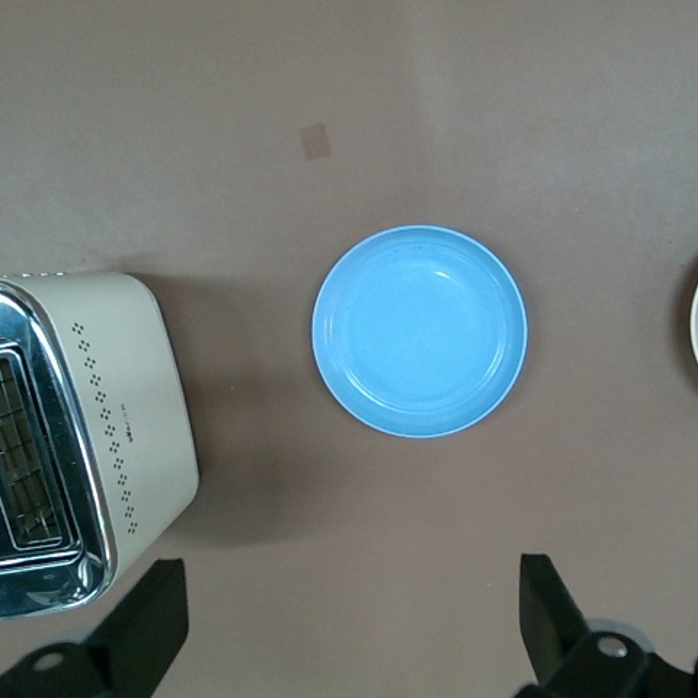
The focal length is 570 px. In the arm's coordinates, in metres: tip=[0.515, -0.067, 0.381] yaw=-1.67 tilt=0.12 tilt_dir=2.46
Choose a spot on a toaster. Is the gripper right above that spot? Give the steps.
Toaster: at (54, 364)
Going straight down, the gripper lands at: (408, 345)
Gap right in the picture ≈ -0.235 m
Gap up in the picture ≈ 0.018 m (as if seen from straight overhead; perspective puts the point's pixel below the landing spot)
Picture right, in the arm's axes = (cos(yaw), sin(yaw)) = (cos(-1.67), sin(-1.67)) = (-0.099, -0.995)
Picture up, in the arm's axes = (-sin(yaw), cos(yaw)) = (0.995, -0.099)
Move = gap right · picture right + gap up · picture up = -0.235 · (-0.099, -0.995) + 0.018 · (0.995, -0.099) = (0.041, 0.232) m
Target = tip + move = (0.515, -0.067) + (0.041, 0.232) = (0.556, 0.165) m
Length of the move = √(0.041² + 0.232²) = 0.236 m
Lined up (within 0.02 m)? 0.236 ≥ 0.02, so no
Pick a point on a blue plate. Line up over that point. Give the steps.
Blue plate: at (419, 327)
Going straight down, the gripper lands at: (408, 345)
Gap right in the picture ≈ 0.010 m
Gap up in the picture ≈ 0.017 m
Picture right, in the arm's axes = (cos(yaw), sin(yaw)) = (cos(-1.67), sin(-1.67)) = (-0.099, -0.995)
Picture up, in the arm's axes = (-sin(yaw), cos(yaw)) = (0.995, -0.099)
Move = gap right · picture right + gap up · picture up = 0.010 · (-0.099, -0.995) + 0.017 · (0.995, -0.099) = (0.016, -0.012) m
Target = tip + move = (0.515, -0.067) + (0.016, -0.012) = (0.531, -0.079) m
Length of the move = √(0.016² + (-0.012)²) = 0.02000 m
Lined up already (within 0.02 m)? 0.02000 ≥ 0.02, so no
